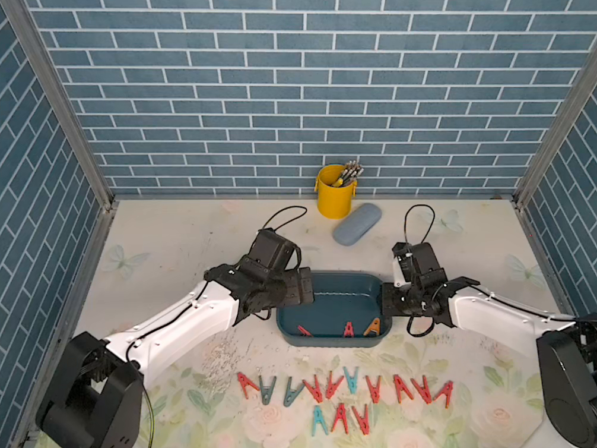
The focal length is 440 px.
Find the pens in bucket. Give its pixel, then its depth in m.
(352, 170), 1.059 m
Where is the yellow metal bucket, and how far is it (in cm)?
(334, 198), 114.2 cm
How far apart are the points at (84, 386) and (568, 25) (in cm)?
108.8
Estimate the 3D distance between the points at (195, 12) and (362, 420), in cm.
87.0
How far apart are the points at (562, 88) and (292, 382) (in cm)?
90.5
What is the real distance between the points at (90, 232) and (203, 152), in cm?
38.7
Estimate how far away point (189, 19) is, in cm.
88.9
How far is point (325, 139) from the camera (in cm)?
111.9
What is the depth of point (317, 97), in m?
1.023
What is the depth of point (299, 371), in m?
0.913
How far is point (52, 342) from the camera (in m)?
1.002
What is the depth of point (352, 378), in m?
0.903
